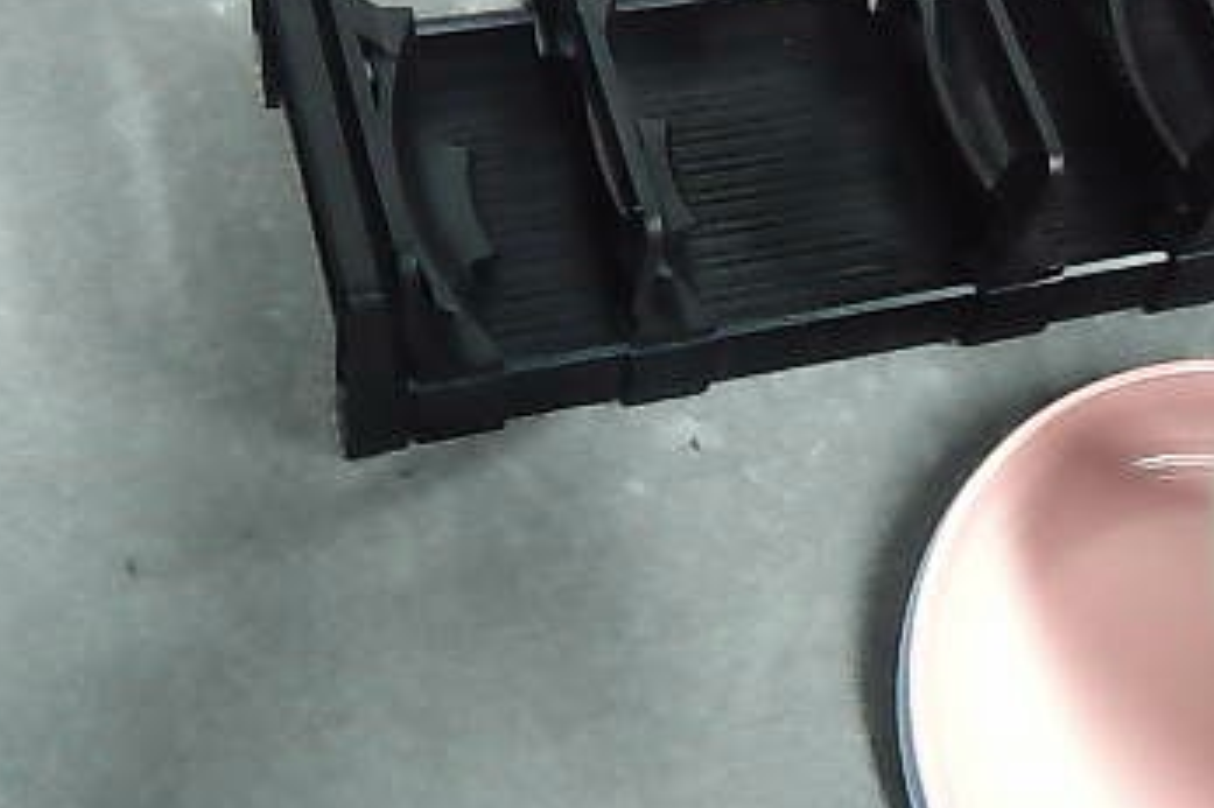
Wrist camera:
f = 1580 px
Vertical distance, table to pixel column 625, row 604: 0 in
